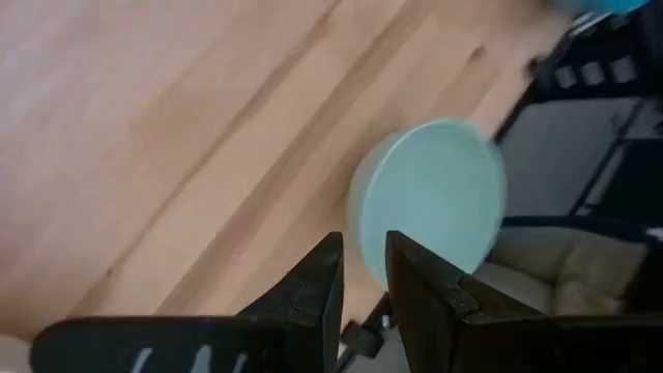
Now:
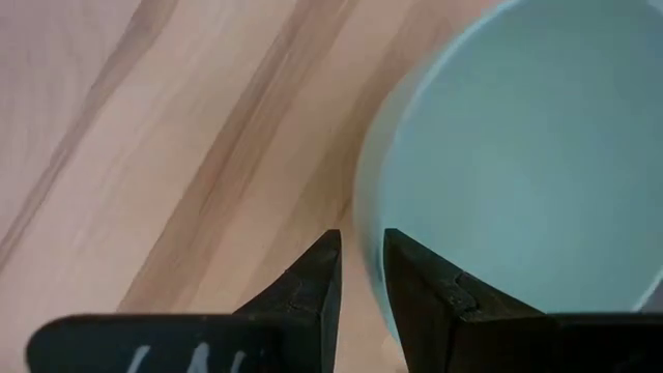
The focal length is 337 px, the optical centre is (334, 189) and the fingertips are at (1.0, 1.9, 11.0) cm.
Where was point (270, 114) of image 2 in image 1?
[303, 153]
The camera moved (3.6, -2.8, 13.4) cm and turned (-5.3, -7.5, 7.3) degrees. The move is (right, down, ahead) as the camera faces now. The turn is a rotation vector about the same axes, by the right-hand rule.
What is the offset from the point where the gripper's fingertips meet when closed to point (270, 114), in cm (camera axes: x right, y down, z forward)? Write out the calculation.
Same point in image 1: (303, 153)
Lens distortion: small
With the camera's turn undone = (303, 153) rotated by (5.3, 7.5, -7.3) degrees = (341, 123)
Disparity in x = 341 - 270 = 71 px
Pixels from centre = 341 - 334 = 7 px
Depth = (focal length * move right - pixels from centre * move ahead) / disparity = (337 * 3.6 - 7 * 13.4) / 71 = (1213.2 - 93.8) / 71 = 1119.4 / 71 = 15.8 cm
Right of the camera = (x - centre x) * depth / focal length = (270 - 334) * 15.8 / 337 = -3.0 cm
Down from the camera = (y - centre y) * depth / focal length = (114 - 189) * 15.8 / 337 = -3.5 cm
Offset = (right, down, depth) - fingertips = (-3.0, -3.5, 15.8) - (1.0, 1.9, 11.0) = (-4.0, -5.4, 4.8) cm
Between the fingers? no
